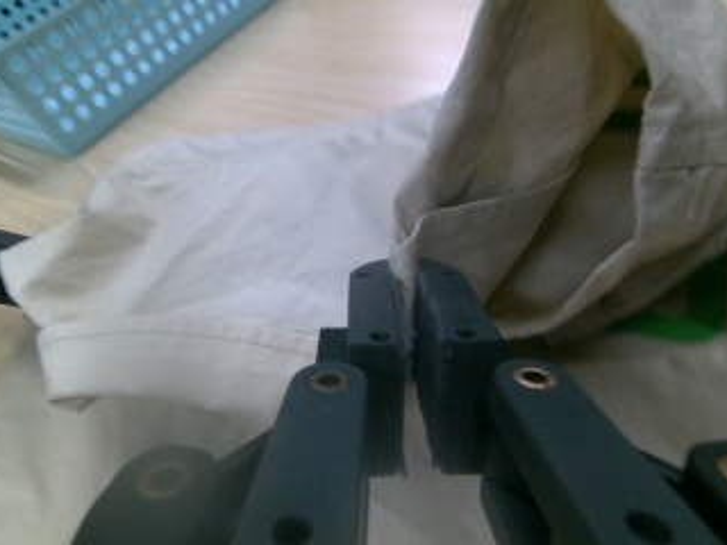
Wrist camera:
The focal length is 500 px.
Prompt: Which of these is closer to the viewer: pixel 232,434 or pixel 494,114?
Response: pixel 494,114

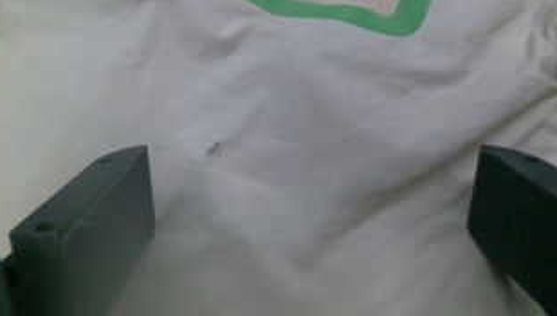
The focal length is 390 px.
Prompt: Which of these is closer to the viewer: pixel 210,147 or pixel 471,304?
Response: pixel 471,304

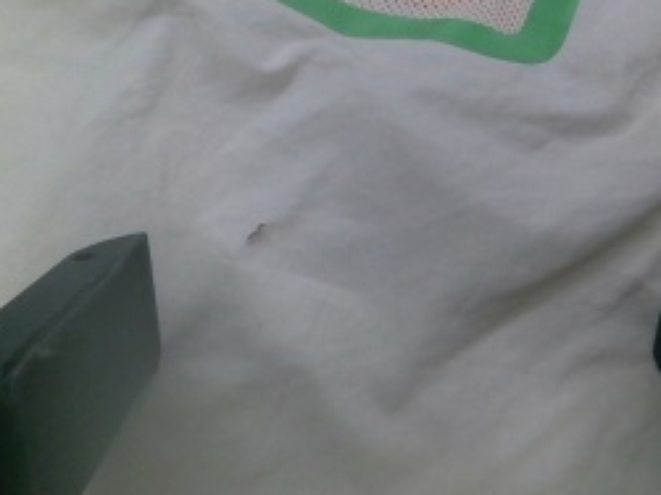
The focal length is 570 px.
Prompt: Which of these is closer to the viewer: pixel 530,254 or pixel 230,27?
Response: pixel 530,254

